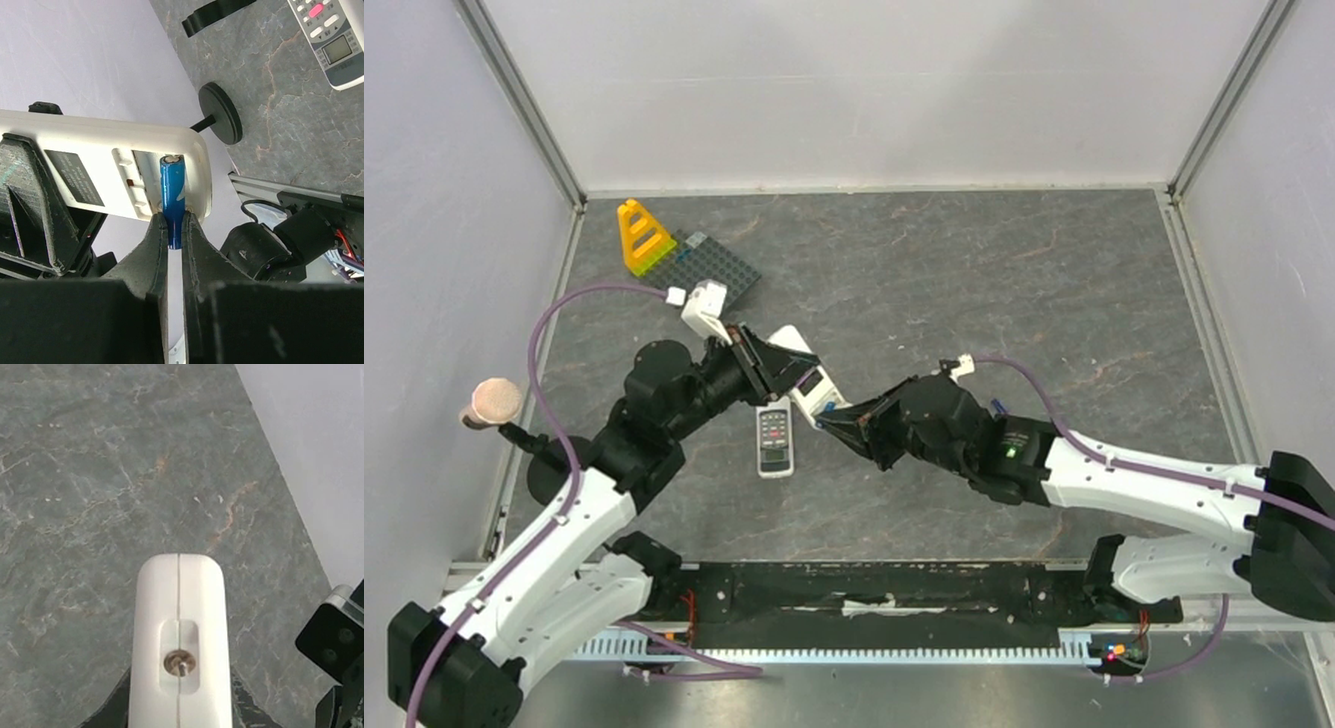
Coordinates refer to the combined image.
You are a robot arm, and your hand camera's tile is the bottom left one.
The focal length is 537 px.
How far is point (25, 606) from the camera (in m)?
0.391
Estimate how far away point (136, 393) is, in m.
0.575
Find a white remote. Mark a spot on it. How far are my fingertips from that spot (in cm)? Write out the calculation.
Where the fingertips would meet: pixel (183, 680), depth ≈ 14.9 cm
White remote: pixel (182, 696), depth ≈ 8.7 cm
Ahead = object depth - fingertip depth = 8.7 - 14.9 = -6.2 cm
Right of the fingertips ≈ 0.1 cm
Down from the fingertips ≈ -0.5 cm
Straight-line distance = √(ahead² + right² + down²) = √((-6.2)² + 0.1² + (-0.5)²) = 6.2 cm
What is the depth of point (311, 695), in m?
0.644
